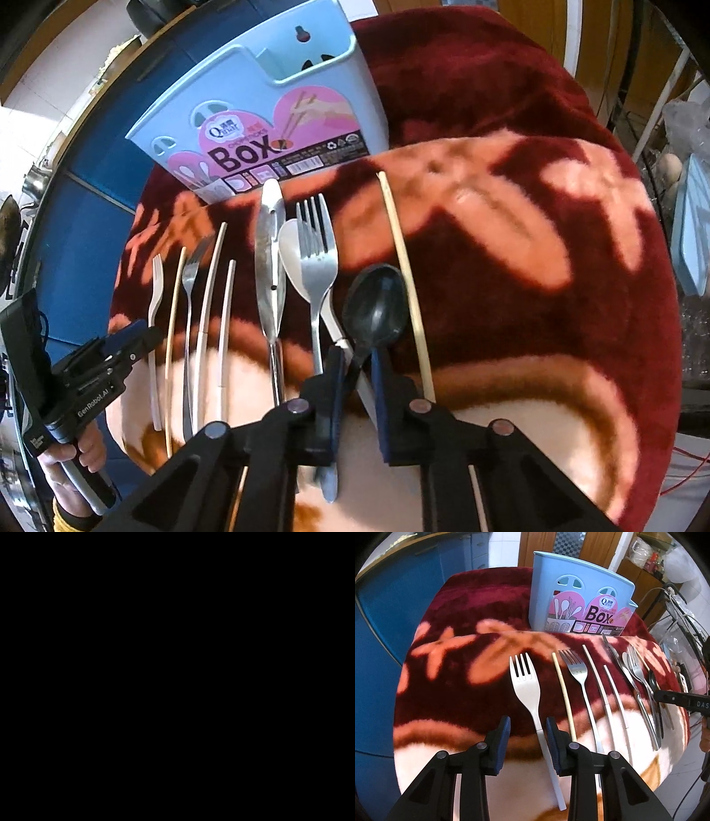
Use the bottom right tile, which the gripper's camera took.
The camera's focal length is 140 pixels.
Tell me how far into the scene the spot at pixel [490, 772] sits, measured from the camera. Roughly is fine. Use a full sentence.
The spot at pixel [490, 772] appears at a camera distance of 6 centimetres.

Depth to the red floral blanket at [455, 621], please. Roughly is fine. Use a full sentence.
The camera depth at the red floral blanket at [455, 621] is 19 centimetres.

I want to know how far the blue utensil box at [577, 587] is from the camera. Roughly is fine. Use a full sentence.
The blue utensil box at [577, 587] lies at roughly 13 centimetres from the camera.

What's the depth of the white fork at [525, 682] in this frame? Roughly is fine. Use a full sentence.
The camera sees the white fork at [525, 682] at a depth of 14 centimetres.

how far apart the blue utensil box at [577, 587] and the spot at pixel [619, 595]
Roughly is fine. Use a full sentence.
The estimated distance from the spot at pixel [619, 595] to the blue utensil box at [577, 587] is 7 centimetres.

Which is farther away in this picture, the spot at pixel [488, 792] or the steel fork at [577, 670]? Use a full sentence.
Comparing the spot at pixel [488, 792] with the steel fork at [577, 670], the object at greater depth is the steel fork at [577, 670].

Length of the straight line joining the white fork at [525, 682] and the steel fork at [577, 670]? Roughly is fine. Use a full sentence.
The 3D distance between the white fork at [525, 682] and the steel fork at [577, 670] comes to 6 centimetres.

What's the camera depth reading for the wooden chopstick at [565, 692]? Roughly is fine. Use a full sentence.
The z-distance from the camera to the wooden chopstick at [565, 692] is 14 centimetres.

